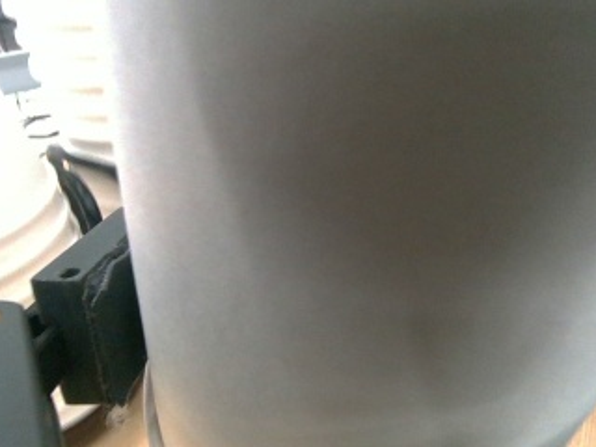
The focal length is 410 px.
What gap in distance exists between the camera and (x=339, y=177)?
0.043 meters

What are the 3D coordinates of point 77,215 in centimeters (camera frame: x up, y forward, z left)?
(0.4, 20.0, 10.6)

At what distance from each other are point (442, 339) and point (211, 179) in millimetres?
35

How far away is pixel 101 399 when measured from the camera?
0.075m

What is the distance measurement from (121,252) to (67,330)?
0.015 metres

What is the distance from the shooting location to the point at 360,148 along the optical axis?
41 mm

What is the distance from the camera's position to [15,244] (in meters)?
0.167

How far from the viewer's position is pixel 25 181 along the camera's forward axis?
0.171 metres

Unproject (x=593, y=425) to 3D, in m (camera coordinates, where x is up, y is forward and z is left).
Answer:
(-0.124, 0.235, -0.180)

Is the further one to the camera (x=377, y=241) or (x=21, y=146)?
(x=21, y=146)

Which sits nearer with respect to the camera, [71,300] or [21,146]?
[71,300]

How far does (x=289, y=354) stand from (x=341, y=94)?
3.4 centimetres

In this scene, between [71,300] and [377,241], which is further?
[71,300]

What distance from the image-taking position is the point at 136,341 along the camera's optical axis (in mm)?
79

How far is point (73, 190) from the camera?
0.653ft

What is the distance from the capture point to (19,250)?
169 millimetres

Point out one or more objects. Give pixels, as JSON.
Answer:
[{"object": "cup", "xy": [410, 224]}]

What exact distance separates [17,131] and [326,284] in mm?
182
